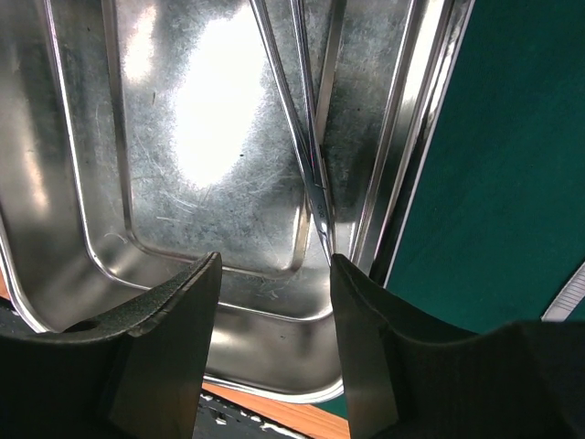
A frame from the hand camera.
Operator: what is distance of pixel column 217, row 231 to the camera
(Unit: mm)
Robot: Approx. 179mm
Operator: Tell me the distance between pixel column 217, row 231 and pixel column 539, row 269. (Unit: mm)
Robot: Approx. 153mm
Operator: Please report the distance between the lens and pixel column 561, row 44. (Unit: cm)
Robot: Approx. 12.3cm
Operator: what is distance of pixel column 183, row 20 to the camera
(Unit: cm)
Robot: Approx. 13.7cm
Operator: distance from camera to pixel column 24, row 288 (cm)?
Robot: Approx. 16.5cm
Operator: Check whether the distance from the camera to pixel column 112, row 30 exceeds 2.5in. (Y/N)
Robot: Y
